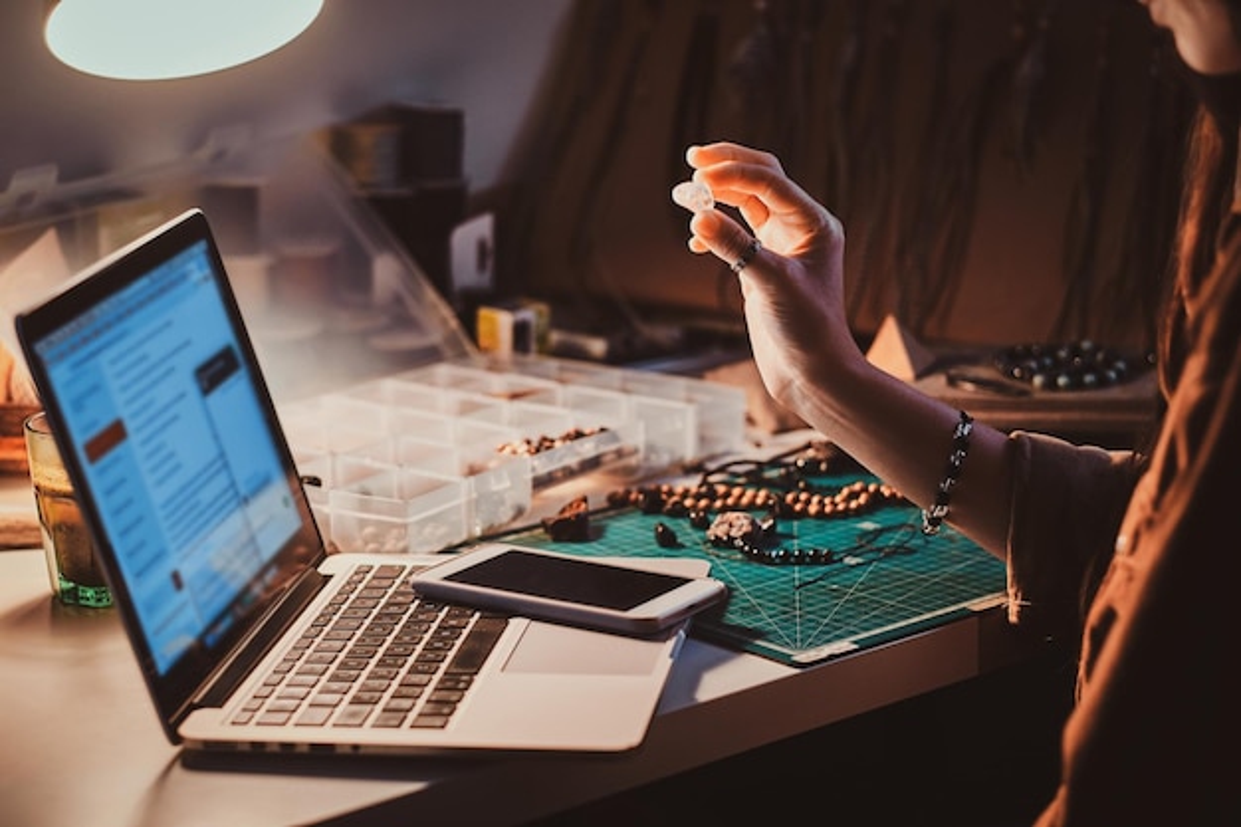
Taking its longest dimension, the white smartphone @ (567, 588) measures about 0.5 feet.
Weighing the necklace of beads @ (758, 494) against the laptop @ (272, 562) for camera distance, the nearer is the laptop.
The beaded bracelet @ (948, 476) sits 4.3 feet from the camera.
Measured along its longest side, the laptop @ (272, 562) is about 1.2 feet.
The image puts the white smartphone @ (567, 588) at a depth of 4.0 feet.
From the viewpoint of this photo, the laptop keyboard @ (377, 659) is 3.8 feet away.
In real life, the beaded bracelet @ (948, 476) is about 0.2 feet long.
